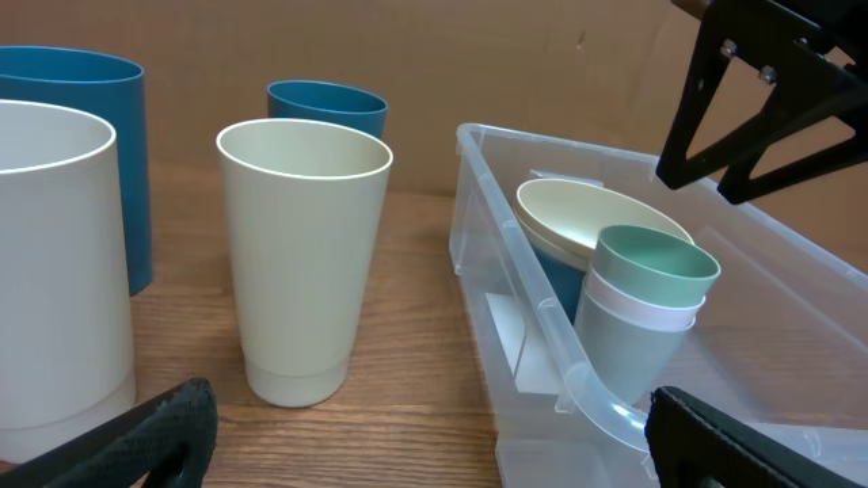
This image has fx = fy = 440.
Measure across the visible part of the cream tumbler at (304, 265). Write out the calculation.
True size ≈ 17.9 cm
Opposite edges: (304, 121), (304, 405)
Size in the image = 405 − 121 = 284 px
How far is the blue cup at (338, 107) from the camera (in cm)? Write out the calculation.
True size ≈ 8.7 cm
Opposite edges: (269, 94), (385, 116)
Size in the image = √((385 − 269)² + (116 − 94)²) = 118 px
Depth = focal length × true size ÷ size in the image = 440 × 8.7 ÷ 118 = 32.4 cm
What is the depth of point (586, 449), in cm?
17.1
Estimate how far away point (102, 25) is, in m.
0.473
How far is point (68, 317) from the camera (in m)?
0.190
